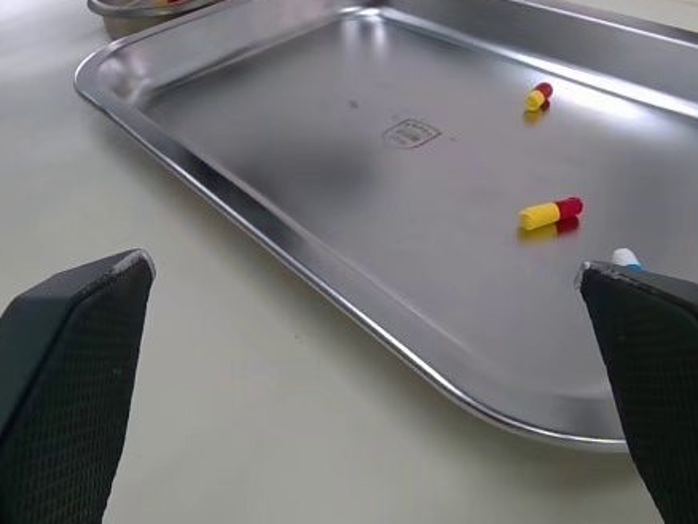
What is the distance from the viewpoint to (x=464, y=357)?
149mm

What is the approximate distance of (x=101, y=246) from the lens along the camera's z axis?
233mm

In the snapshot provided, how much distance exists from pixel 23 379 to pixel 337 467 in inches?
4.29

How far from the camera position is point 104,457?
80 mm

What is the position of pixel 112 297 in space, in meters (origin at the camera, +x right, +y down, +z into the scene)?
(-0.032, 0.005, 0.083)

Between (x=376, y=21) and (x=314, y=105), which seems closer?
(x=314, y=105)

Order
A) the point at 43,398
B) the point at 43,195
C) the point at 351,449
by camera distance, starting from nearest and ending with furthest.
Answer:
the point at 43,398, the point at 351,449, the point at 43,195

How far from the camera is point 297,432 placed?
6.57 inches

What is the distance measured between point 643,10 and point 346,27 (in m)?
0.173

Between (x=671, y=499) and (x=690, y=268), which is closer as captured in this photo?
(x=671, y=499)

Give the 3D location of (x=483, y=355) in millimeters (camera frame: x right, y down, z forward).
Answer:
(37, 26, 176)

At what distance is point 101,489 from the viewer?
79 mm

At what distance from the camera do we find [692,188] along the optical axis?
0.746 ft

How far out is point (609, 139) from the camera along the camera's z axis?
0.835ft

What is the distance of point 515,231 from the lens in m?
0.218

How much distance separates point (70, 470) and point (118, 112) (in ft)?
0.721

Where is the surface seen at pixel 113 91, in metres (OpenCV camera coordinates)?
(-0.114, -0.083, 0.295)

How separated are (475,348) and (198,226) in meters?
0.116

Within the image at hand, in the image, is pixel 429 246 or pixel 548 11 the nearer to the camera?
pixel 429 246

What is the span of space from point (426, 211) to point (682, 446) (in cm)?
15.8

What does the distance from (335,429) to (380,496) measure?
22 mm

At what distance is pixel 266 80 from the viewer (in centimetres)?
32.3

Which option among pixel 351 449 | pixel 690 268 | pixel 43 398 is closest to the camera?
pixel 43 398
